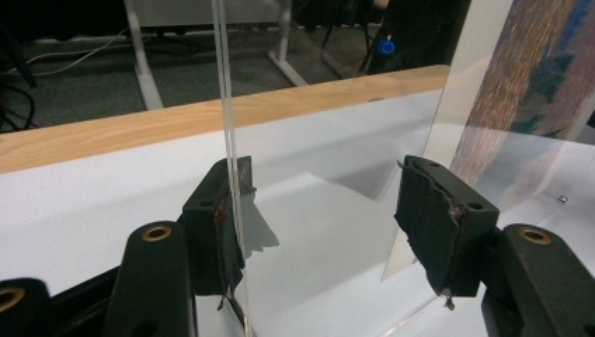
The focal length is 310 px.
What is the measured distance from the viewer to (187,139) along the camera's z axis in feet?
0.986

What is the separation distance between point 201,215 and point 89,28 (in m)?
2.113

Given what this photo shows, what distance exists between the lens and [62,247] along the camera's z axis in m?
0.203

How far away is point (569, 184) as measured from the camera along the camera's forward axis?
338 millimetres

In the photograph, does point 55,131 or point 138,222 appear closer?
point 138,222

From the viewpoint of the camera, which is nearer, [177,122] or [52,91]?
[177,122]

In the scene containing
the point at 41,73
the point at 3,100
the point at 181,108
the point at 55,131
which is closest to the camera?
the point at 55,131

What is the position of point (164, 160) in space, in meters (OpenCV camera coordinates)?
(-0.120, -0.007, 0.275)

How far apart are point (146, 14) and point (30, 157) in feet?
4.930

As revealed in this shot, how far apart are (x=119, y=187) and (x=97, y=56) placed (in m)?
1.807

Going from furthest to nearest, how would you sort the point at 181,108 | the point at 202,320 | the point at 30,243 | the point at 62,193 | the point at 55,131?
the point at 181,108, the point at 55,131, the point at 62,193, the point at 30,243, the point at 202,320

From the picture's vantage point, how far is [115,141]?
1.023ft

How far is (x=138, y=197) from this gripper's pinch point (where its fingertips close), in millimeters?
191

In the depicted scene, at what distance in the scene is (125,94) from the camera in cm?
144.0

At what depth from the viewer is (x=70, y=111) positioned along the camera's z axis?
1.304 meters

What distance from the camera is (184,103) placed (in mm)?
1484

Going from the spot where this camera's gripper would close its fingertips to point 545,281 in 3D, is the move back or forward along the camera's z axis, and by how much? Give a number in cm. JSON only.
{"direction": "back", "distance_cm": 5.8}

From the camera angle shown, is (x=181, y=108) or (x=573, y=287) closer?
(x=573, y=287)

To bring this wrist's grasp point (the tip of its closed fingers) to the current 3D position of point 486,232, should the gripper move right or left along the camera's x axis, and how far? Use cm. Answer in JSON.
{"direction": "right", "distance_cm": 3.5}

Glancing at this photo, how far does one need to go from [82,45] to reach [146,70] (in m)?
0.541

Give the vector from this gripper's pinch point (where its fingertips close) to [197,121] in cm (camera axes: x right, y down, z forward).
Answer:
(-12.7, -5.7, 24.3)

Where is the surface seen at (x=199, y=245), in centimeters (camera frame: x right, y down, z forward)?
(-2.4, 1.9, 7.4)

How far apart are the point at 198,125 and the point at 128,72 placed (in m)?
1.533

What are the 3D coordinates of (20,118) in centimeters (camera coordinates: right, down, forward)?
(-113.3, -20.5, 123.5)

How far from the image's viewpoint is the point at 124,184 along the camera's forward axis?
0.249 meters

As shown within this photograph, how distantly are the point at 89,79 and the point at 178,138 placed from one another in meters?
1.524

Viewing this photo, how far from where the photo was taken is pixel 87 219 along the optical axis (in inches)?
8.69
